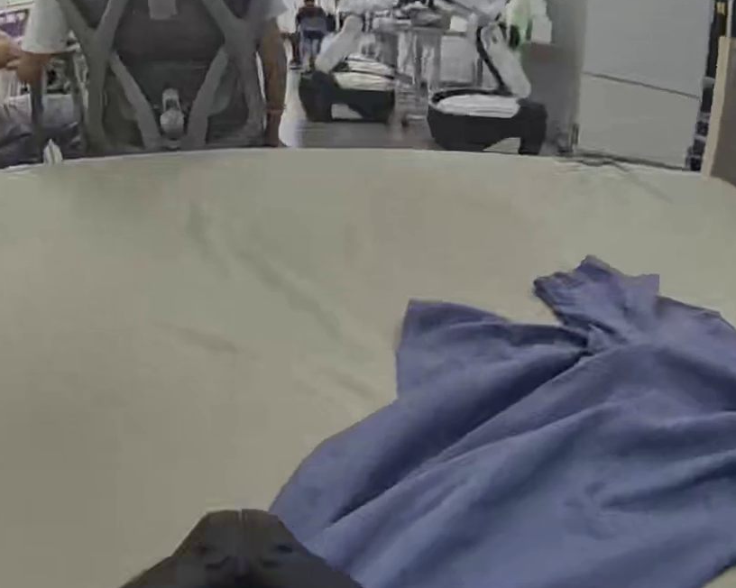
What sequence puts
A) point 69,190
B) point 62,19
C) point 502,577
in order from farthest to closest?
1. point 62,19
2. point 69,190
3. point 502,577

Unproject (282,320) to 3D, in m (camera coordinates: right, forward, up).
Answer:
(-0.076, 0.458, -0.024)

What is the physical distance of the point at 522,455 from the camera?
0.320 metres

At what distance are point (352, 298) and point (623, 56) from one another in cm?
323.4

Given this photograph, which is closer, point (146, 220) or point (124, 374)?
point (124, 374)

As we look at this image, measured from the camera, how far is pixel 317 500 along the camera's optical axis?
0.286 metres

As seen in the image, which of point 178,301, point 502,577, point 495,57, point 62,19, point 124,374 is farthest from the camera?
point 495,57

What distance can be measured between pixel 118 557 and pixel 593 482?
11.78 inches

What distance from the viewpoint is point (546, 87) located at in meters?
3.379

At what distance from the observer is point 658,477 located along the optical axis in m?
0.321

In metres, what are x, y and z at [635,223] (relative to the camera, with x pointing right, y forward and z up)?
(0.450, 0.794, 0.114)

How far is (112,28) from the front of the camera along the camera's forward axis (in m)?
0.910

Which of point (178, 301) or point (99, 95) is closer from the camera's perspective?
point (178, 301)

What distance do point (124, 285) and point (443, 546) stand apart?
40.1cm

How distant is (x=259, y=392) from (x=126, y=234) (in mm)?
354

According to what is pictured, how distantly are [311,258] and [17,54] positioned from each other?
1.189 metres

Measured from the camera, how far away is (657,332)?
1.577 feet

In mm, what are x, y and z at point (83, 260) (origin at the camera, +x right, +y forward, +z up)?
(-326, 529, 41)

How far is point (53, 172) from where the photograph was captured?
0.837 m

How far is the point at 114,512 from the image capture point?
25.9 cm

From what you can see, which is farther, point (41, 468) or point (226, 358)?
point (226, 358)

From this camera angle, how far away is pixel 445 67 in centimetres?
375.9

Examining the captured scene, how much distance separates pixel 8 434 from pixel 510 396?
0.368m
